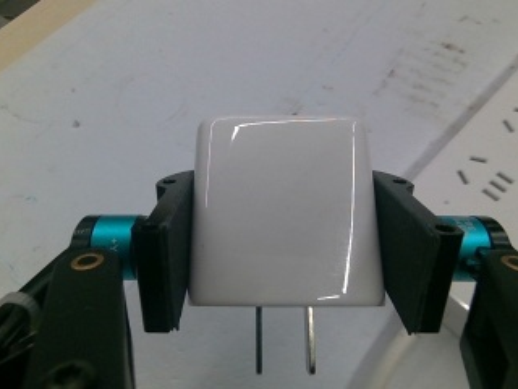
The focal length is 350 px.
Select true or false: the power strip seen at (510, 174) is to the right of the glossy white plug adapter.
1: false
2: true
2: true
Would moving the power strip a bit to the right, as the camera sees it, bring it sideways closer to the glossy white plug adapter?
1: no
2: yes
1: no
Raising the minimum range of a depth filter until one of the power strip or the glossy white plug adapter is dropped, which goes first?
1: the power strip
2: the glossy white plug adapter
2: the glossy white plug adapter
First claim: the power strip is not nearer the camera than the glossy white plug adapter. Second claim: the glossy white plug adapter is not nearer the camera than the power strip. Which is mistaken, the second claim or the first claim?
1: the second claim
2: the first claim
1: the second claim
